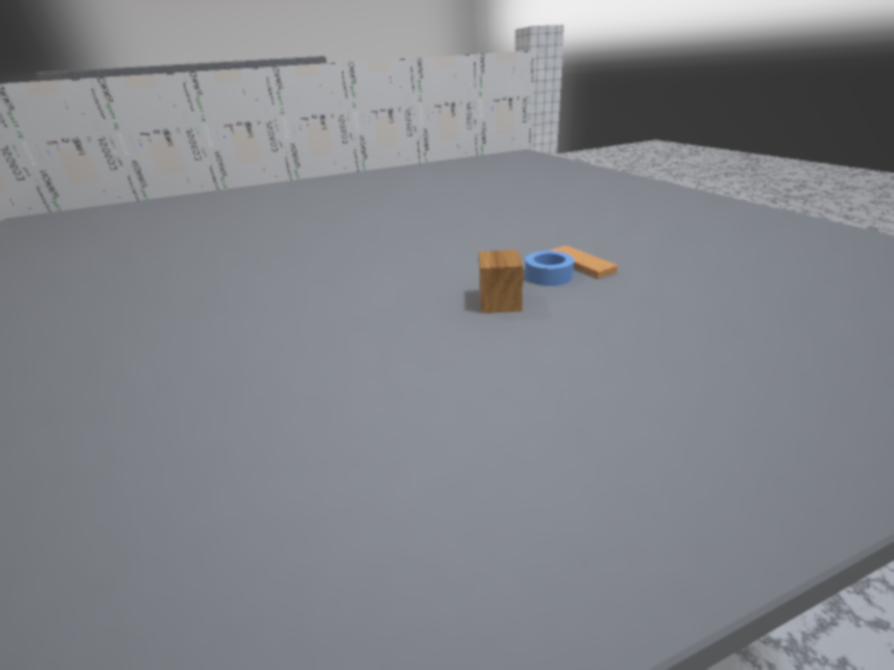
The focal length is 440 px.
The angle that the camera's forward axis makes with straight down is 59 degrees.
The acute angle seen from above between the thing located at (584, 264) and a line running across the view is 60 degrees.
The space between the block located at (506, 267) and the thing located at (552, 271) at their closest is 2.6 centimeters.
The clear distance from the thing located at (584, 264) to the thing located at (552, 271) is 0.9 centimeters.
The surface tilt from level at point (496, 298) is 90 degrees.
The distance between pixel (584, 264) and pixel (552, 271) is 4.9 centimeters.
